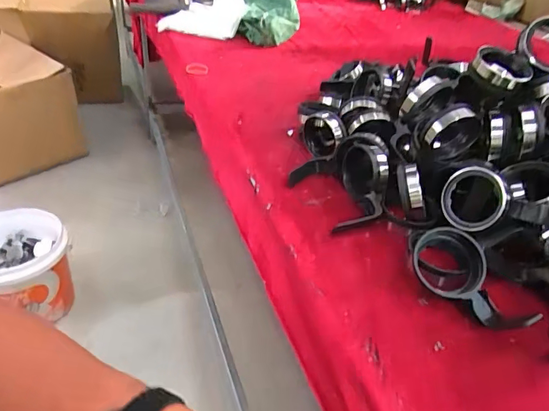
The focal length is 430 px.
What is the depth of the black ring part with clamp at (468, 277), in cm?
42.3
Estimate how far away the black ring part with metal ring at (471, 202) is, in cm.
47.6
